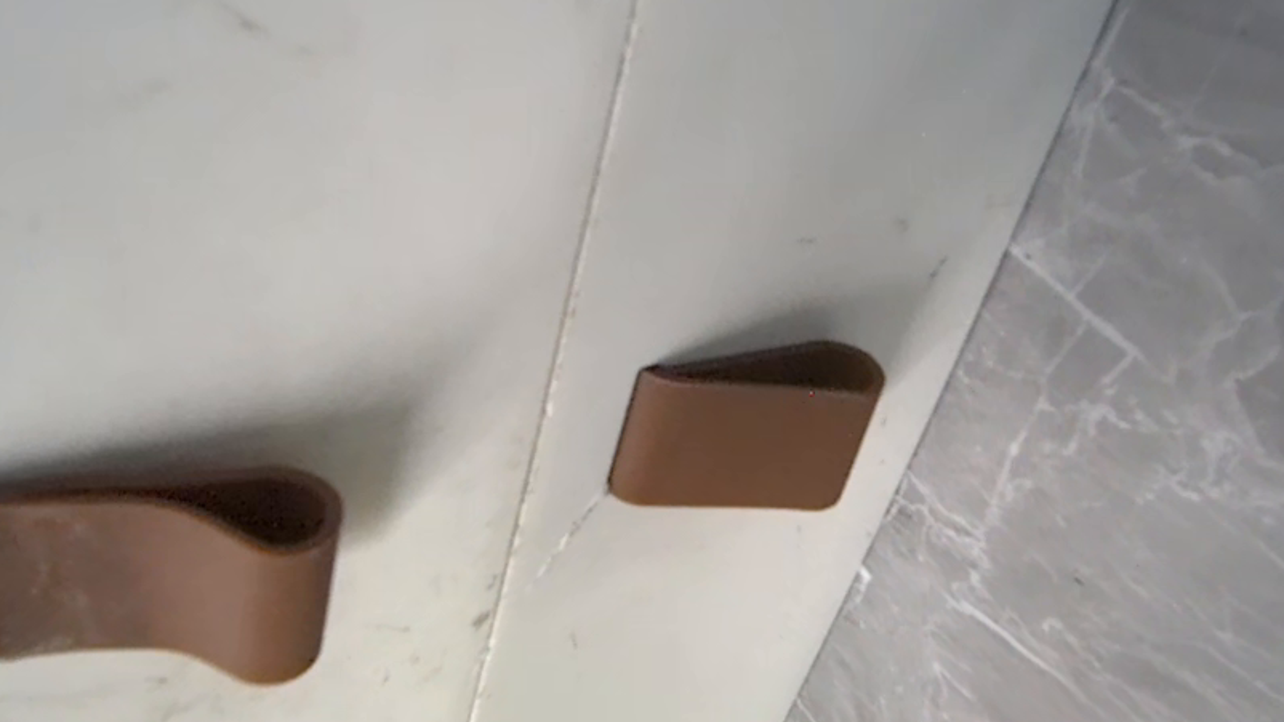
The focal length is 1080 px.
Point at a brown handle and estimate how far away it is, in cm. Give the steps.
Position in the image: (748, 426)
Edge pixels: (744, 506), (747, 353)
Size in the image = sqrt((747 - 744)**2 + (506 - 353)**2) = 153 px
Actual size ~ 2.2 cm
Distance = focal length * actual size / size in the image = 1080 * 2.2 / 153 = 15.5 cm
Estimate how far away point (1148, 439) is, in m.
0.151
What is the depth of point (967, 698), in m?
0.182
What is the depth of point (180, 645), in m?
0.111
